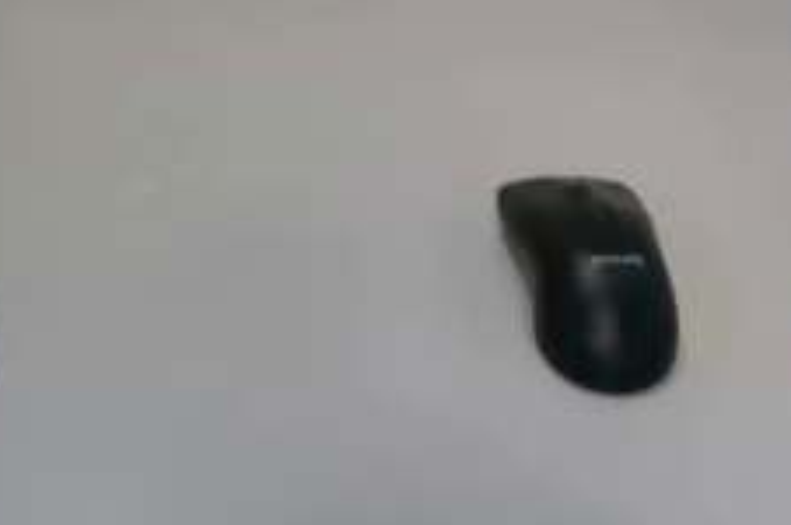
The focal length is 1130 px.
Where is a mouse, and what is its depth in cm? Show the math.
Location: (575, 222)
Opposite edges: (531, 300), (661, 260)
Size in the image = √((661 - 531)² + (300 - 260)²) = 136 px
Physical size ≈ 5.0 cm
Distance = focal length · physical size / size in the image = 1130 · 5.0 / 136 = 41.5 cm
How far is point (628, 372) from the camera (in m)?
0.414
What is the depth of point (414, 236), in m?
0.477
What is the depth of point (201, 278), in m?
0.450
